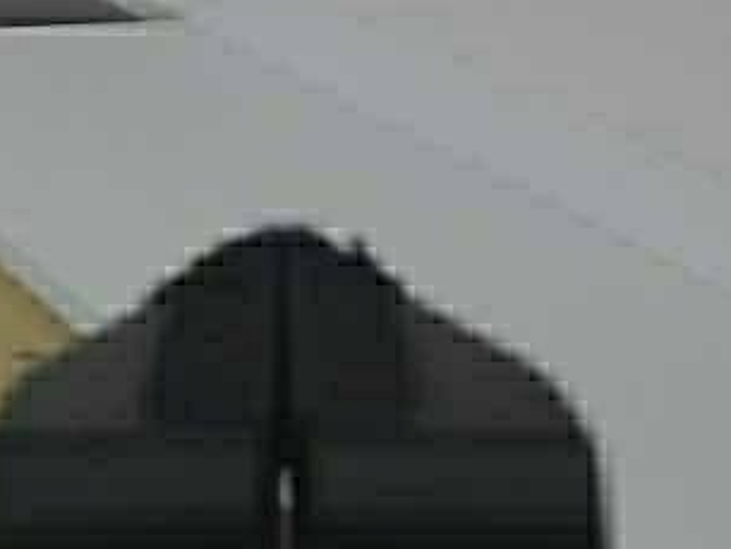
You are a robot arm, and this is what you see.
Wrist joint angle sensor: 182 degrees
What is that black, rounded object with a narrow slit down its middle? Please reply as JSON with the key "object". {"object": "robot gripper"}
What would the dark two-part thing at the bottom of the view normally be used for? Grasping and holding things
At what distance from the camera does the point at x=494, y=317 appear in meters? approximately 1.3 m
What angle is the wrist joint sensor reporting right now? 182 degrees
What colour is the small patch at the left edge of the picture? The patch at the left edge is a yellowish tan.
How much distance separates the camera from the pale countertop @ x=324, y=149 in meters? approximately 1.6 m
